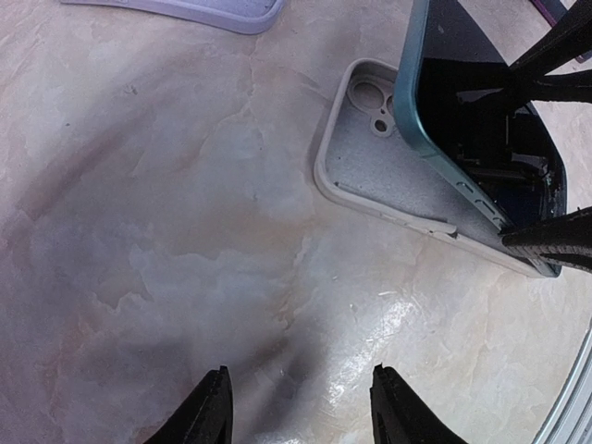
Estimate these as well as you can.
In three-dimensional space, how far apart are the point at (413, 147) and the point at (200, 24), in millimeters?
~137 mm

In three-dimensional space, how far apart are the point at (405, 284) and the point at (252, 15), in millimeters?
~157 mm

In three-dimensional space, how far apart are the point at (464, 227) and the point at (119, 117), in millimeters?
~172 mm

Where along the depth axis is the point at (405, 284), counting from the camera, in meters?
~0.137 m

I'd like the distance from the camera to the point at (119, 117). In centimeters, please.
~13.0 cm

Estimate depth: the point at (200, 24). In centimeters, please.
~14.7 cm

